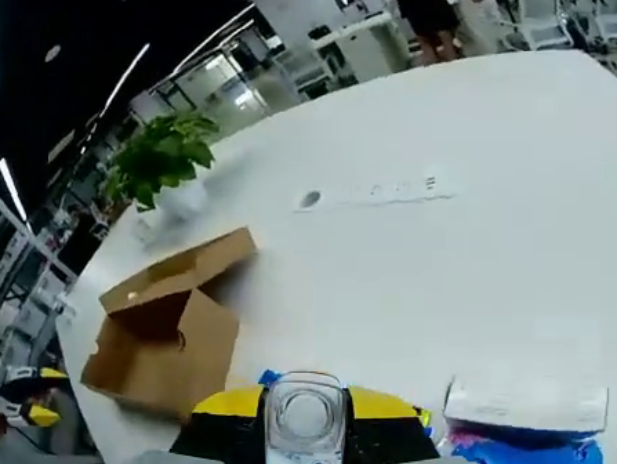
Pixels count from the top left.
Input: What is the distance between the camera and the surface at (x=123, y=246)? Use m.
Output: 1.049m
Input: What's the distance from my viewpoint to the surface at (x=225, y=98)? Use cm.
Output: 494.0cm
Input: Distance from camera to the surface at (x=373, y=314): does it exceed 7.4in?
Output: yes
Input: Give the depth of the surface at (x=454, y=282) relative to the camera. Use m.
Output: 0.268m
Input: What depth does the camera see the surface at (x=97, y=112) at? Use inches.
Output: 175.9in
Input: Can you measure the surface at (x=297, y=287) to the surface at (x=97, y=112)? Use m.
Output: 6.468m
